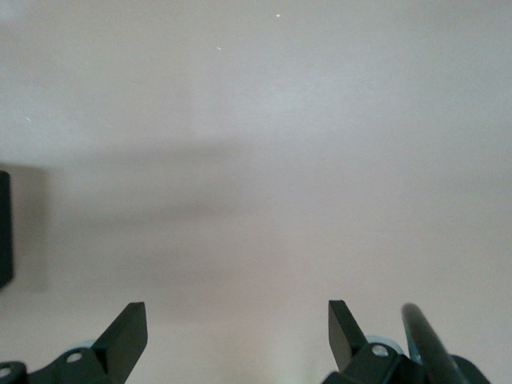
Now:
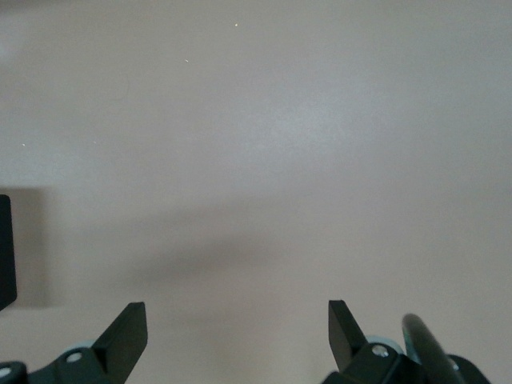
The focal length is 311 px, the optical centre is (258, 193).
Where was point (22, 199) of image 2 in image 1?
[24, 177]
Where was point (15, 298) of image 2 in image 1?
[10, 280]
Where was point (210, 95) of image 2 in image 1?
[239, 91]
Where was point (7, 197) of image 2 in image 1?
[7, 174]
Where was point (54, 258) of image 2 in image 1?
[55, 242]
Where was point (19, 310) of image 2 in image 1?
[14, 291]
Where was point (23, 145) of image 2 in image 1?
[27, 119]
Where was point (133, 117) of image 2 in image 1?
[153, 104]
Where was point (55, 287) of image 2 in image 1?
[54, 271]
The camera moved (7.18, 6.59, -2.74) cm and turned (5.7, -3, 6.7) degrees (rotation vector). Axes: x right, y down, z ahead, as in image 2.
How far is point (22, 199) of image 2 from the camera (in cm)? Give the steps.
In image 1: (24, 177)
Lens distortion: small
Without the rotation = (24, 177) rotated by (-5.7, 3, -6.7) degrees = (49, 234)
Shift in y = 234 − 199 = 35 px
Pixels from centre = 234 − 193 = 41 px
Depth = (focal length × move down − pixels from centre × move ahead) ÷ shift = (311 × 6.59 − 41 × (-2.74)) ÷ 35 = (2049.49 − (-112.34)) ÷ 35 = 2161.83 ÷ 35 = 61.8 cm
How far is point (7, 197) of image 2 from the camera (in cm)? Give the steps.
In image 1: (7, 174)
Lens distortion: small
Without the rotation = (7, 174) rotated by (-5.7, 3, -6.7) degrees = (33, 232)
Shift in y = 232 − 197 = 35 px
Pixels from centre = 232 − 193 = 39 px
Depth = (focal length × move down − pixels from centre × move ahead) ÷ shift = (311 × 6.59 − 39 × (-2.74)) ÷ 35 = (2049.49 − (-106.86)) ÷ 35 = 2156.35 ÷ 35 = 61.6 cm
